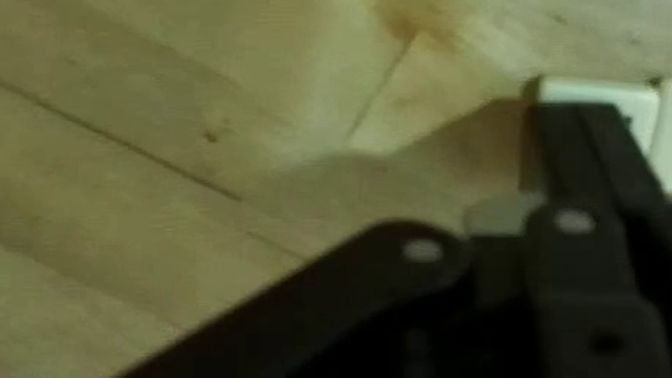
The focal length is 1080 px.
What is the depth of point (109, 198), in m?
0.180
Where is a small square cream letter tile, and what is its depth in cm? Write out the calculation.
Position in the image: (640, 104)
Edges: (558, 76), (656, 125)
Span in the image = √((656 - 558)² + (125 - 76)²) = 110 px
Physical span ≈ 1.7 cm
Distance = focal length × physical span / span in the image = 1080 × 1.7 / 110 = 16.7 cm
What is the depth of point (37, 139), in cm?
17.5
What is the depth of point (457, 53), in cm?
17.0
